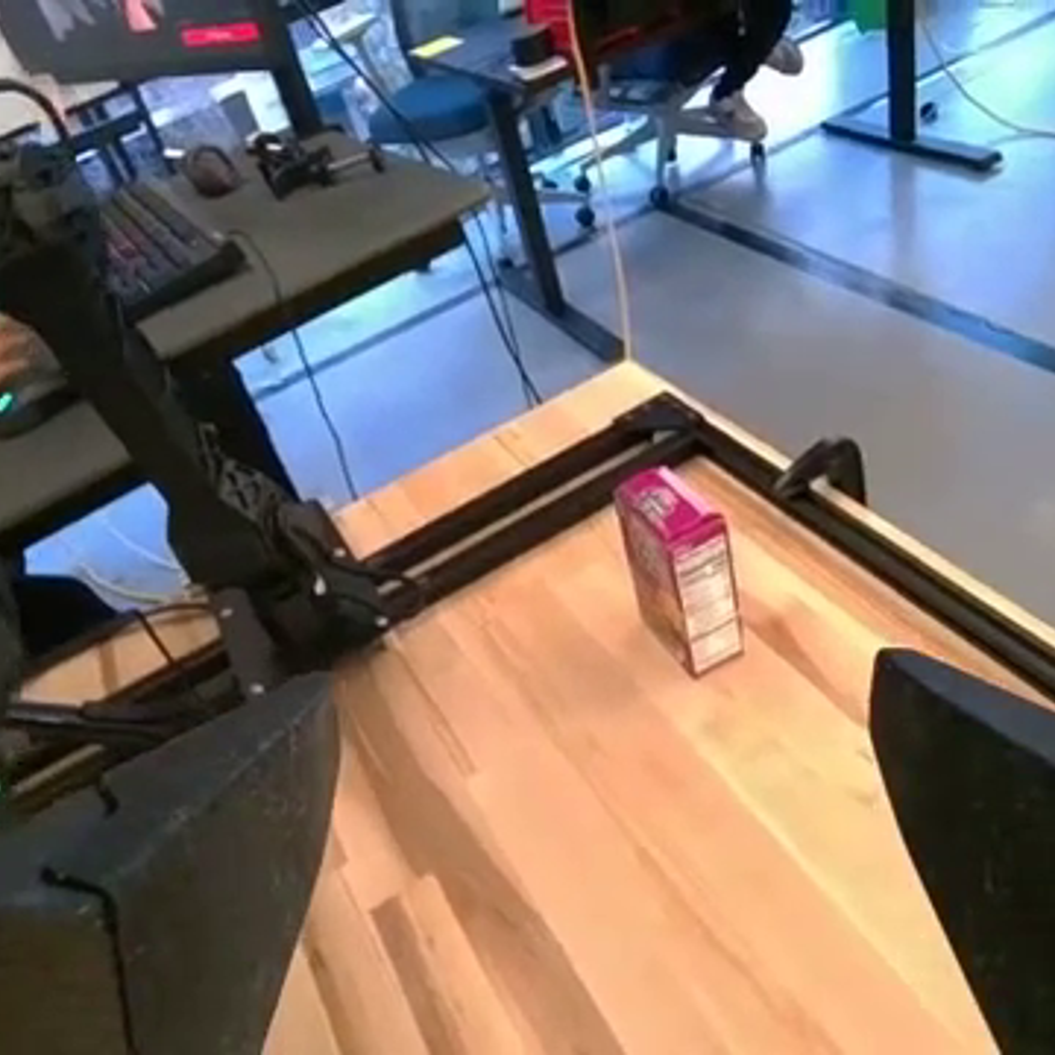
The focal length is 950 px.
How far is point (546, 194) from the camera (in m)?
3.505
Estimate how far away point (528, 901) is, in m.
0.555
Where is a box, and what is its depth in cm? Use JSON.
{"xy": [678, 540], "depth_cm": 57.8}
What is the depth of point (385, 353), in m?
3.120
